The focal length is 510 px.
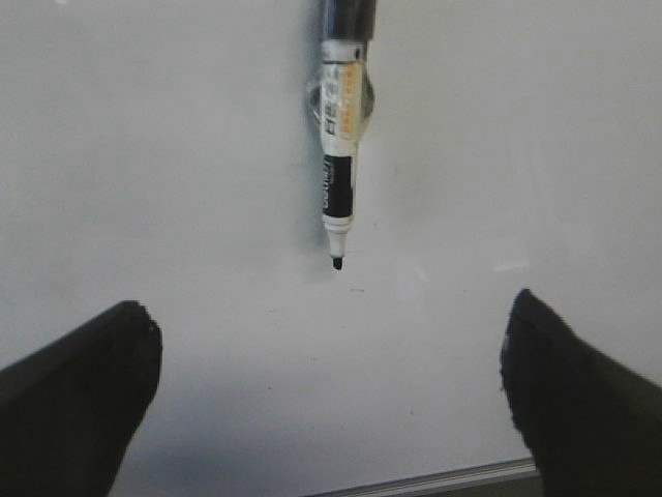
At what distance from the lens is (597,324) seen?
289 millimetres

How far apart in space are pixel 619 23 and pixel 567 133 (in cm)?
5.0

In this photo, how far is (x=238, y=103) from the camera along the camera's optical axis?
0.23 meters

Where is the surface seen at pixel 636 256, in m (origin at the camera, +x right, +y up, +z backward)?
(0.161, -0.016, -0.271)

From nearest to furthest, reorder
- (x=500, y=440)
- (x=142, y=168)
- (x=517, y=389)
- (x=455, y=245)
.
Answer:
(x=517, y=389) < (x=142, y=168) < (x=455, y=245) < (x=500, y=440)

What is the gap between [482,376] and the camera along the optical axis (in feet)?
1.00

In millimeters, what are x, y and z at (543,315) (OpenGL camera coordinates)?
(40, -17, -95)

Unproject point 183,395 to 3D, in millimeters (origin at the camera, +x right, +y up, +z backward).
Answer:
(-87, -100, -301)

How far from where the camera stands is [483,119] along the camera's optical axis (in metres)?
0.24

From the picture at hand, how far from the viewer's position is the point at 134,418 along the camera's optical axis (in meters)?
0.09

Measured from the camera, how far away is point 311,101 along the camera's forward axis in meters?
0.22

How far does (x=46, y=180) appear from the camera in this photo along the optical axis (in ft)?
0.79

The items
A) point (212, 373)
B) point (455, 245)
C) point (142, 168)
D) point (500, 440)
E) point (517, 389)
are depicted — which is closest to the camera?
point (517, 389)

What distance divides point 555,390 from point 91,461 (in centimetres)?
7.5

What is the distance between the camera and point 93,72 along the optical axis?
22.2 centimetres

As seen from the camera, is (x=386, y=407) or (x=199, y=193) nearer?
(x=199, y=193)

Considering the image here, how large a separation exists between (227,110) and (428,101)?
92 mm

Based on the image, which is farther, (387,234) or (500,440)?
(500,440)

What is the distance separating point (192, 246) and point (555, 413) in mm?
204

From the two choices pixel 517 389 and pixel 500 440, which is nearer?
pixel 517 389

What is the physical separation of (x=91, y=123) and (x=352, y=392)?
20.5 cm

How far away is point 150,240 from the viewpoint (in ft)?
0.84

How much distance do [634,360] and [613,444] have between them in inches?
10.72
